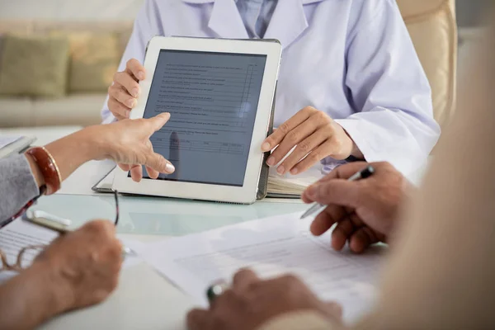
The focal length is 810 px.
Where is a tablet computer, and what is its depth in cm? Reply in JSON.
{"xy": [209, 116], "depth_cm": 125.9}
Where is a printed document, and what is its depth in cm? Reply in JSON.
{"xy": [268, 260], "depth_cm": 100.5}
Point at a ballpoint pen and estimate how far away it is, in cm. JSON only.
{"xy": [354, 177], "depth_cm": 103.9}
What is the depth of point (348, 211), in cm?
105.9
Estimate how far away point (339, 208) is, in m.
1.060
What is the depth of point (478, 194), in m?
0.750
